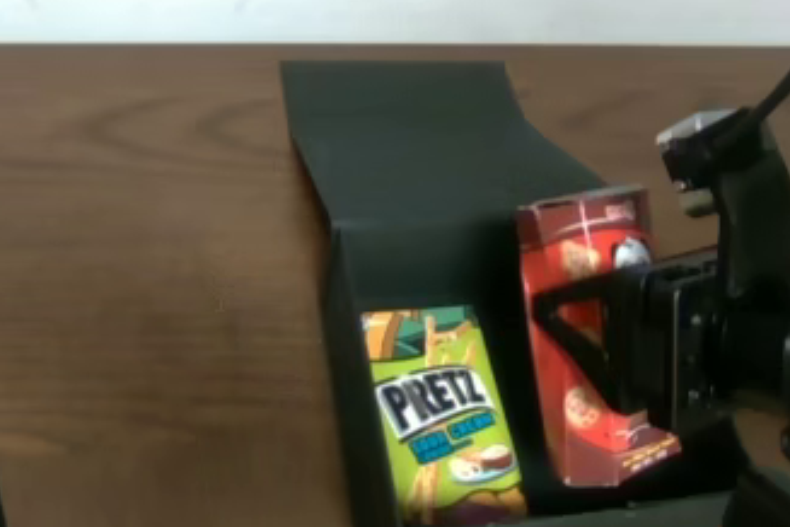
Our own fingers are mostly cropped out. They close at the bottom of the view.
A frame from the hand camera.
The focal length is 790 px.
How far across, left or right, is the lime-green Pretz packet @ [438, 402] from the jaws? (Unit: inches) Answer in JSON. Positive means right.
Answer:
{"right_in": 1.8}
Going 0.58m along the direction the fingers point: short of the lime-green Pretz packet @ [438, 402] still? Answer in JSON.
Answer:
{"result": false}
